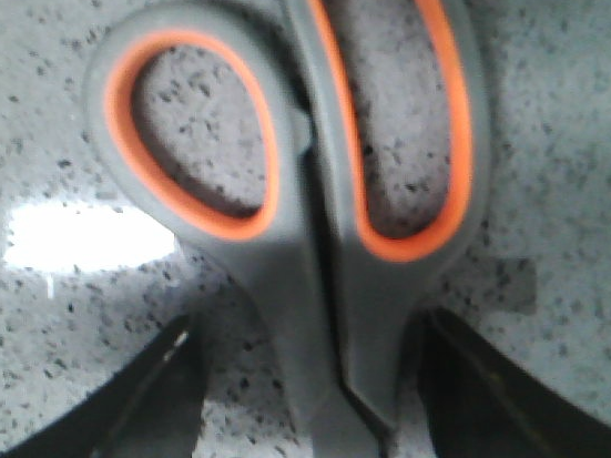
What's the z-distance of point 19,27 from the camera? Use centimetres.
The camera is separated from point 19,27 by 11.3 cm.
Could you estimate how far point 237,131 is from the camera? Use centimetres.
Looking through the camera, point 237,131 is about 11.6 cm away.
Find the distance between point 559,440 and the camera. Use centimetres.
As far as I can tell, point 559,440 is 7.1 cm from the camera.
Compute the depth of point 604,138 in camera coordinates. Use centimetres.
The z-distance from the camera to point 604,138 is 11.8 cm.
